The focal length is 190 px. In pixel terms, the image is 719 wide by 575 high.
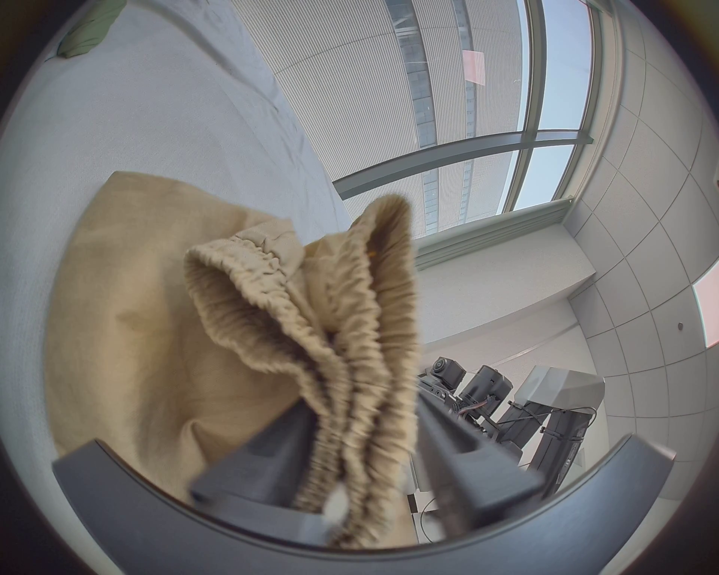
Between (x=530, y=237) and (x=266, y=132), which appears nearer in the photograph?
(x=266, y=132)

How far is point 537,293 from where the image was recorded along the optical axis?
160.7 centimetres

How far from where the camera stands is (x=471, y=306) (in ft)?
5.79

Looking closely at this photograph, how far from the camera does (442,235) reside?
66.30 inches

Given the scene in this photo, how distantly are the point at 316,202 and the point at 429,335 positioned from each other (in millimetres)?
1633

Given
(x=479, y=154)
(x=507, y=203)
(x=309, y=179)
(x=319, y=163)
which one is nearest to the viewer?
(x=309, y=179)

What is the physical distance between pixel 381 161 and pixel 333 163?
1.101 ft

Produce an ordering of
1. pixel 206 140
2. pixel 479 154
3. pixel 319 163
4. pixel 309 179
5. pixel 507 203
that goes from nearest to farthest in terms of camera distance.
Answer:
pixel 206 140 < pixel 309 179 < pixel 319 163 < pixel 479 154 < pixel 507 203

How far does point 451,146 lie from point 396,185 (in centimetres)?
49.4

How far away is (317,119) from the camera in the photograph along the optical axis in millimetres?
892

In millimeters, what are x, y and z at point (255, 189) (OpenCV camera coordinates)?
(-166, -158, 267)

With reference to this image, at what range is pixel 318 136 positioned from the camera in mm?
976

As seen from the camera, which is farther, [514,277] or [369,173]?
[514,277]

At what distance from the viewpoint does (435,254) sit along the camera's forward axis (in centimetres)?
185.9

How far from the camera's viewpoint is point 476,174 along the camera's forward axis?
1303mm

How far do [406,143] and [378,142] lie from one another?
18.5 centimetres

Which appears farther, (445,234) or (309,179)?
(445,234)

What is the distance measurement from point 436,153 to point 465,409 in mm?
1476

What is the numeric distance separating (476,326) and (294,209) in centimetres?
192.0

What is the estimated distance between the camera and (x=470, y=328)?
171.0 centimetres

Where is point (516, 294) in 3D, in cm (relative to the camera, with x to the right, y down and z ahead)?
(162.5, 6.8, 166.7)

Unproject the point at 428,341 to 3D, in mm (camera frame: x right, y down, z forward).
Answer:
(669, 514, 1777)

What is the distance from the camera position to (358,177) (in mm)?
1233
